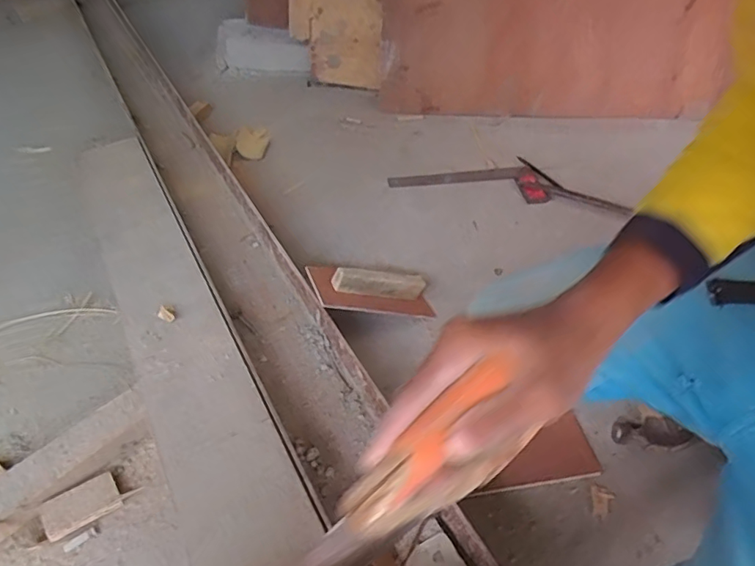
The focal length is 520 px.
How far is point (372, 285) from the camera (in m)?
0.737
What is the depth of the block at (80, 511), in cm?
57.6
